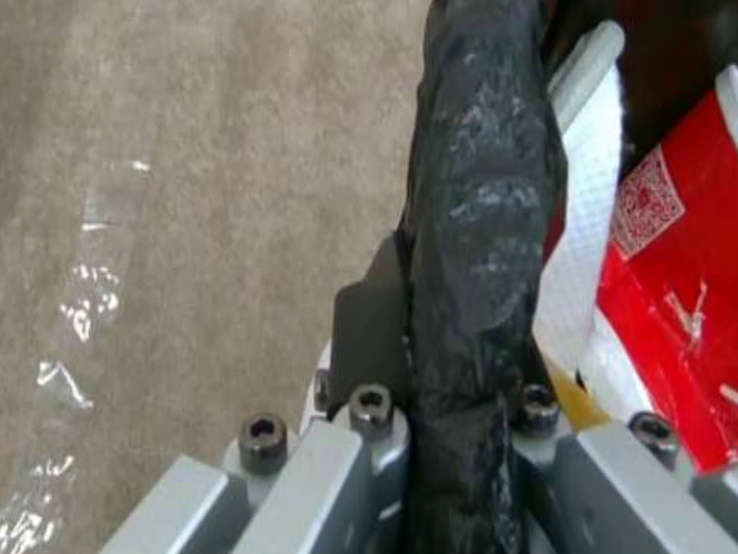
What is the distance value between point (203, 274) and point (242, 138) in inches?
4.78

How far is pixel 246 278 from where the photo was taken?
514 mm

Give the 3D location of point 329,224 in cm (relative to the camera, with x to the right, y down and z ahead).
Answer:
(-4.0, -4.0, 54.8)

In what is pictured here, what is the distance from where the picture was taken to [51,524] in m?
0.42

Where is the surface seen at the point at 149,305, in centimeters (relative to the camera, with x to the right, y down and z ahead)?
(-19.9, 2.0, 48.9)

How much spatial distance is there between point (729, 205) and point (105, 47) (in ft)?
1.91

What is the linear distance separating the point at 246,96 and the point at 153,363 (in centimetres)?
23.5

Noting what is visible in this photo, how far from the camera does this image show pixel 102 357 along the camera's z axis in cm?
46.7

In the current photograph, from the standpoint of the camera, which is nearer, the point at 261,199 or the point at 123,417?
the point at 123,417

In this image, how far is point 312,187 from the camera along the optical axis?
0.56m

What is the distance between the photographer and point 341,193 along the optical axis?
563mm

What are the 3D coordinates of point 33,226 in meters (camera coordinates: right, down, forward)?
(-0.308, -0.035, 0.493)

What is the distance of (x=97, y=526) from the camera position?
425 mm

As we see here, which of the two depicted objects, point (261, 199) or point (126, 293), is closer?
point (126, 293)

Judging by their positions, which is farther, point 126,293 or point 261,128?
point 261,128

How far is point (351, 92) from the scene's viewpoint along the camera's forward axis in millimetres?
606

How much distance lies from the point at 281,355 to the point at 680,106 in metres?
0.37

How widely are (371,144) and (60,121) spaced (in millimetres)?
314

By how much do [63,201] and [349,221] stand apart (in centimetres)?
27.2

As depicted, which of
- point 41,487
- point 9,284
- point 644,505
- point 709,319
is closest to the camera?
point 644,505

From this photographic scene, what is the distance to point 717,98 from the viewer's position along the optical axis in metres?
0.18

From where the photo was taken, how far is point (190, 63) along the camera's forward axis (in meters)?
0.58

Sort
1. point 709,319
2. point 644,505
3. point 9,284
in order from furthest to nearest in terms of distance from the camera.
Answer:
point 9,284 > point 709,319 > point 644,505
